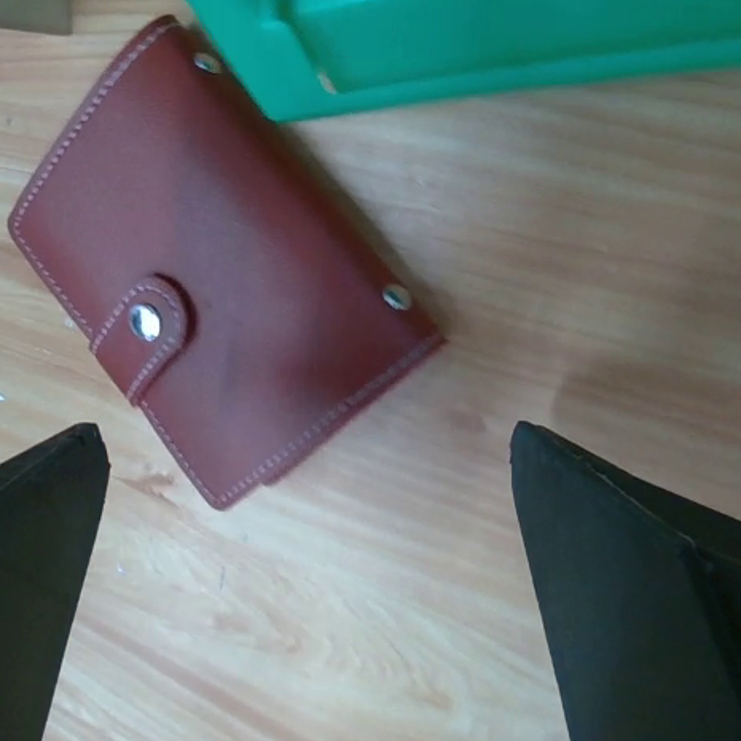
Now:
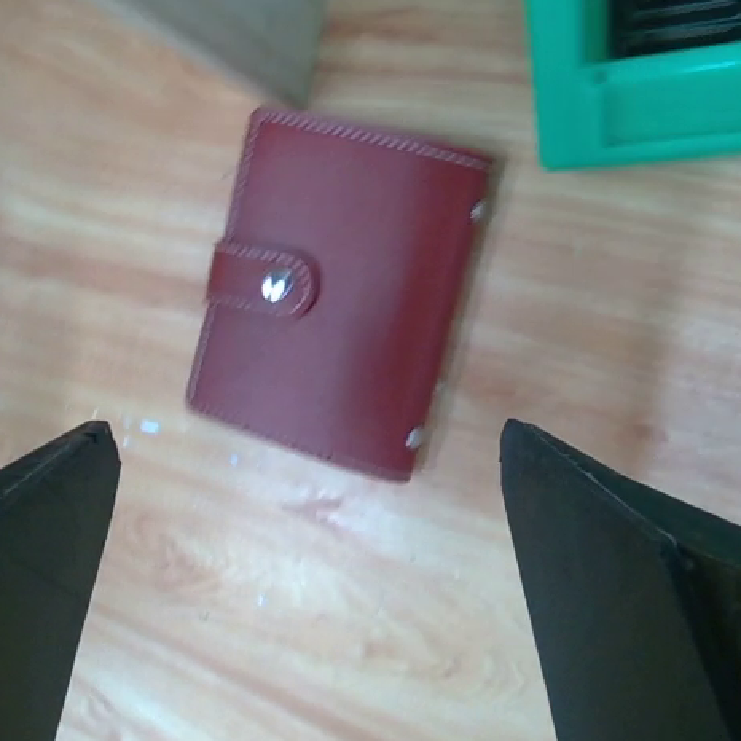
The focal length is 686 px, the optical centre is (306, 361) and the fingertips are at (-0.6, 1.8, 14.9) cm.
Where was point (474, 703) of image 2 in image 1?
[316, 678]
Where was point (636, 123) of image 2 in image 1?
[356, 62]
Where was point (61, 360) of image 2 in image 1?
out of view
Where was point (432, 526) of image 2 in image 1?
[261, 509]
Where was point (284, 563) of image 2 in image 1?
[133, 534]
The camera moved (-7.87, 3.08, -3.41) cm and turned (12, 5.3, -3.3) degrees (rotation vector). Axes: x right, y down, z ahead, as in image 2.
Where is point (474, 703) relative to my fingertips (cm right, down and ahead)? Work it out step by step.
Same point in image 1: (316, 678)
Lens distortion: small
Corrected for the turn = (316, 678) rotated by (-12, -5.3, 3.3) degrees = (224, 874)
Disparity in x = 224 − 474 = -250 px
Pixels from centre = 224 − 306 = -82 px
Depth = (focal length × move right − pixels from centre × move ahead) ÷ disparity = (686 × (-7.87) − (-82) × (-3.41)) ÷ (-250) = (-5398.82 − 279.62) ÷ (-250) = -5678.44 ÷ (-250) = 22.7 cm
Right of the camera = (x − centre x) × depth ÷ focal length = (474 − 306) × 22.7 ÷ 686 = 5.6 cm
Down from the camera = (y − centre y) × depth ÷ focal length = (703 − 361) × 22.7 ÷ 686 = 11.3 cm
From the fingertips = (right, down, depth) − fingertips = (5.6, 11.3, 22.7) − (-0.6, 1.8, 14.9) = (6.2, 9.5, 7.8) cm
Between the fingers? no
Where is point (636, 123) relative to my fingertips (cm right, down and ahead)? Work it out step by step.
Same point in image 1: (356, 62)
Lens distortion: small
Corrected for the turn = (356, 62) rotated by (-12, -5.3, 3.3) degrees = (303, 223)
Disparity in x = 303 − 636 = -333 px
Pixels from centre = 303 − 306 = -3 px
Depth = (focal length × move right − pixels from centre × move ahead) ÷ disparity = (686 × (-7.87) − (-3) × (-3.41)) ÷ (-333) = (-5398.82 − 10.23) ÷ (-333) = -5409.05 ÷ (-333) = 16.2 cm
Right of the camera = (x − centre x) × depth ÷ focal length = (636 − 306) × 16.2 ÷ 686 = 7.8 cm
Down from the camera = (y − centre y) × depth ÷ focal length = (123 − 361) × 16.2 ÷ 686 = -5.6 cm
From the fingertips = (right, down, depth) − fingertips = (7.8, -5.6, 16.2) − (-0.6, 1.8, 14.9) = (8.4, -7.4, 1.3) cm
Between the fingers? no
